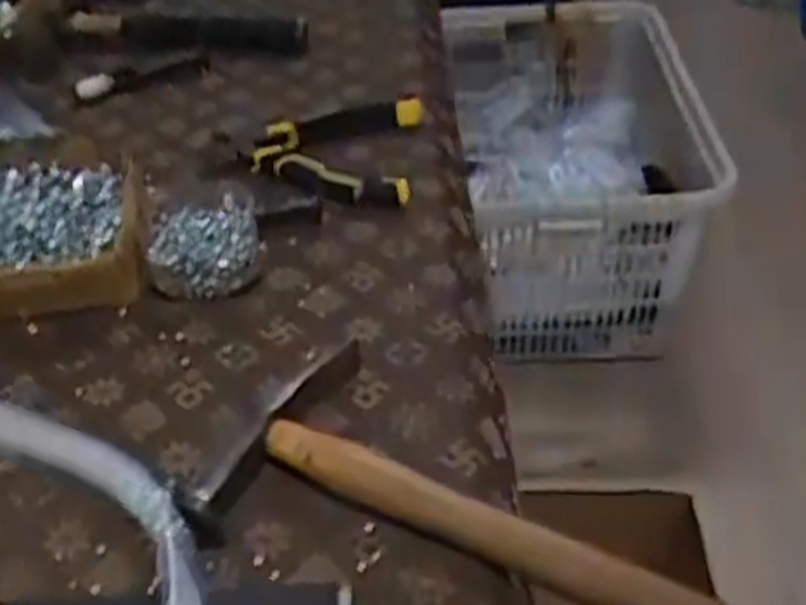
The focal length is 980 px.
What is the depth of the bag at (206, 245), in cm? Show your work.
Edges: (146, 250), (266, 250)
True size across the view ≈ 7.1 cm
Apparent size = 266 − 146 = 120 px
Depth = focal length × true size ÷ apparent size = 980 × 7.1 ÷ 120 = 58.0 cm
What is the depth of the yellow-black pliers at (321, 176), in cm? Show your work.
Edges: (249, 169), (408, 179)
True size across the view ≈ 10.6 cm
Apparent size = √((408 − 249)² + (179 − 169)²) = 159 px
Depth = focal length × true size ÷ apparent size = 980 × 10.6 ÷ 159 = 65.3 cm
